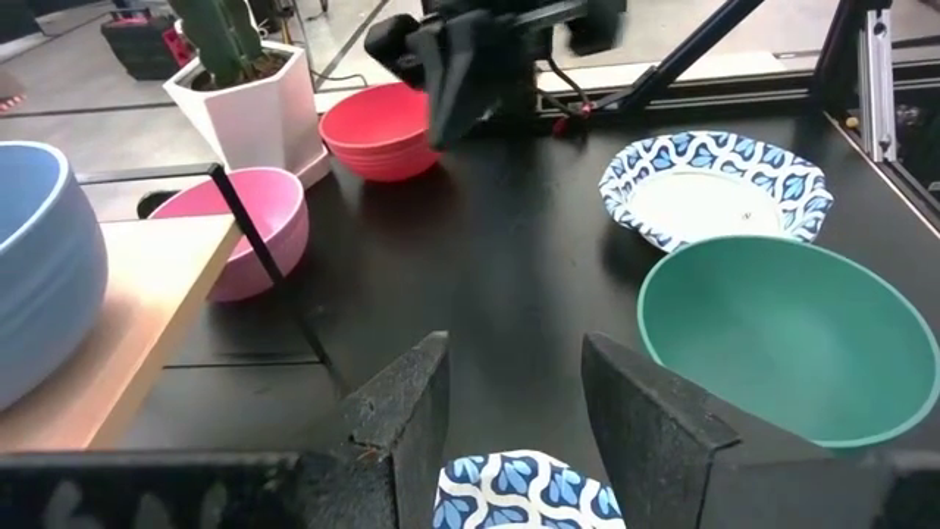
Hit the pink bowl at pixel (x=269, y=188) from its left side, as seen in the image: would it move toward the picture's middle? yes
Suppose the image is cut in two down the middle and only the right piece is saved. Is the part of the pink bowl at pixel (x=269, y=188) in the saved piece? no
